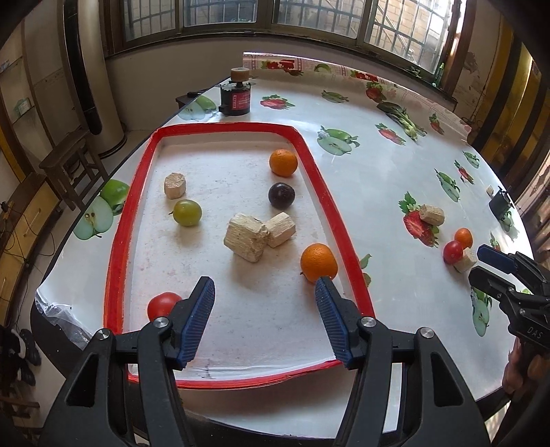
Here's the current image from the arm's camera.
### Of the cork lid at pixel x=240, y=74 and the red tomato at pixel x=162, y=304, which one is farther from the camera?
The cork lid.

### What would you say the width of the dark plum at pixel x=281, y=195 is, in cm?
2.8 cm.

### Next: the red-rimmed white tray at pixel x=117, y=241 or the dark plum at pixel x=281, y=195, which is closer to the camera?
The red-rimmed white tray.

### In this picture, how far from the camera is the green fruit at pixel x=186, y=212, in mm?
187 mm.

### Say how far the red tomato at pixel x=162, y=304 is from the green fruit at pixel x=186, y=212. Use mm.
90 mm.

